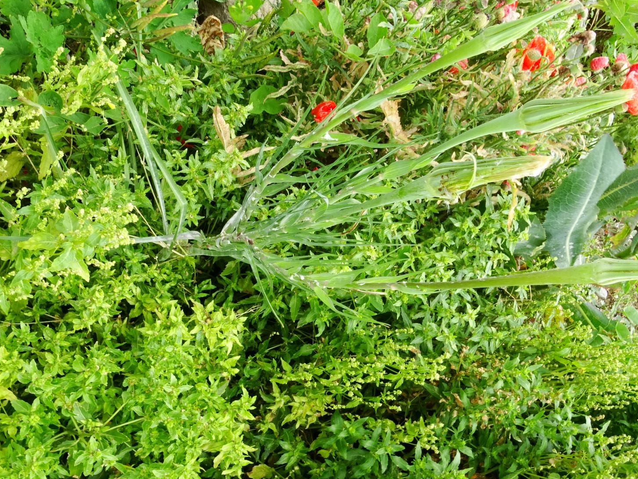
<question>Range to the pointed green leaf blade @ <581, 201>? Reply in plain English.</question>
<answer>52.5 centimeters or so.</answer>
